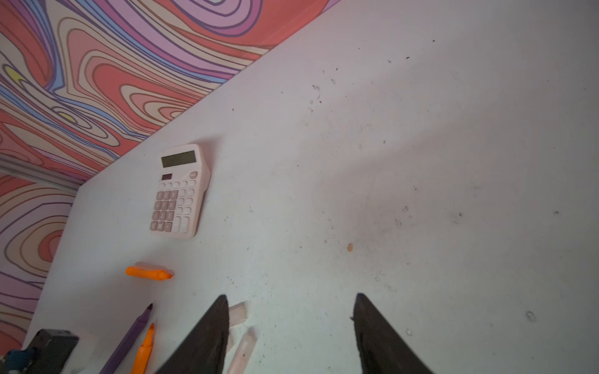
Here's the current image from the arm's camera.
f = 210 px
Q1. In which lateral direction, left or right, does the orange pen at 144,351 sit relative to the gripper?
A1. Left

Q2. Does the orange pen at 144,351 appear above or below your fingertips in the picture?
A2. Below

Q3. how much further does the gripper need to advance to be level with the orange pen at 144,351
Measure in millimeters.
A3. Roughly 101 mm

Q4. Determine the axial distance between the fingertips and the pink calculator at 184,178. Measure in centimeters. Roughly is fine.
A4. Roughly 27 cm

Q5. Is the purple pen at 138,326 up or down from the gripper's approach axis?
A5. Down

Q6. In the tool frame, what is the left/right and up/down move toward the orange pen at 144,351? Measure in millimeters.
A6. Left by 193 mm, down by 231 mm

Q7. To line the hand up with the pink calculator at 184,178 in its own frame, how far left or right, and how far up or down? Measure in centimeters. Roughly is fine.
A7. Left by 17 cm, down by 6 cm

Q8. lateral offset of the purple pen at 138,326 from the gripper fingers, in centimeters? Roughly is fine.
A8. Left by 22 cm

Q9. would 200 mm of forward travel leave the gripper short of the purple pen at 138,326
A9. No

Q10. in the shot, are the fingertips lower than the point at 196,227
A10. Yes

